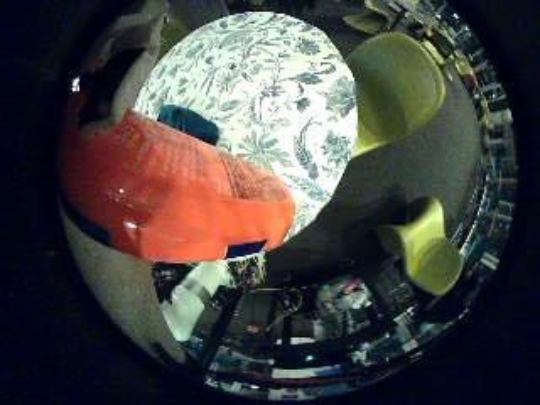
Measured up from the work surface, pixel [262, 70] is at 0 millimetres.
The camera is 276 millimetres above the work surface.
